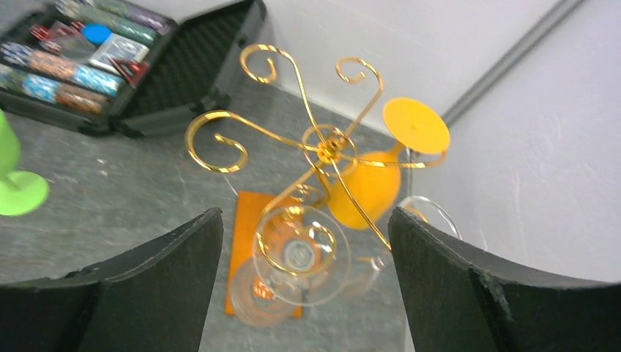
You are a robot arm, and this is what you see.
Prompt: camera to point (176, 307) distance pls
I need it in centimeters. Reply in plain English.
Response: The distance between the lens and point (176, 307) is 9.6 cm.

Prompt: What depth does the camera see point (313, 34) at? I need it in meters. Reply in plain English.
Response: Point (313, 34) lies at roughly 0.687 m from the camera.

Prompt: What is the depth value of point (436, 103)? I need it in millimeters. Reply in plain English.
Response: The distance between the lens and point (436, 103) is 752 mm.

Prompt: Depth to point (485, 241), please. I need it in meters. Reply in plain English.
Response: Measured from the camera, point (485, 241) is 0.523 m away.

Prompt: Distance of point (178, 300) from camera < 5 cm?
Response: No

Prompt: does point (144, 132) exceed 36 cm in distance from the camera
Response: Yes

